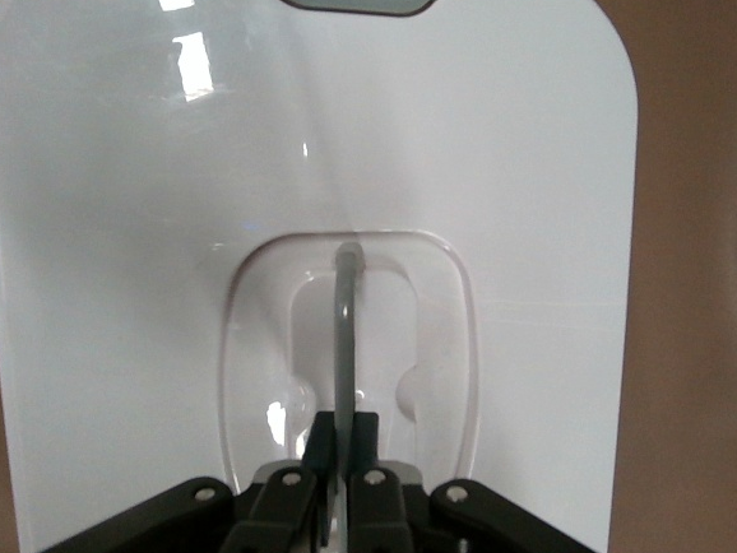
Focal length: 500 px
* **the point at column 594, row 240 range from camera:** 202 mm.
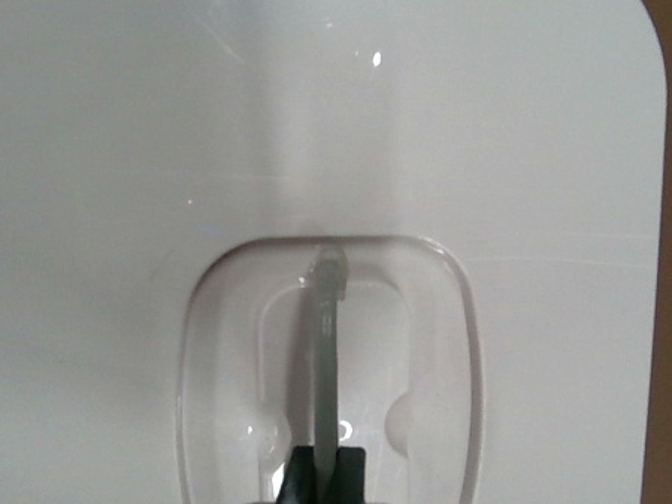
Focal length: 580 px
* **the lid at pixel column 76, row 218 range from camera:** 188 mm.
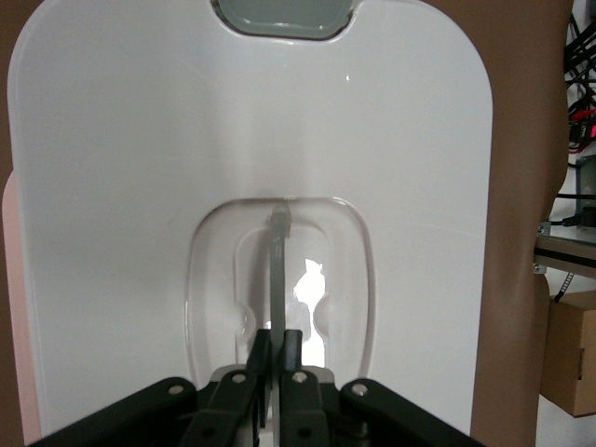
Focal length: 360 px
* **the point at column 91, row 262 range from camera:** 180 mm.
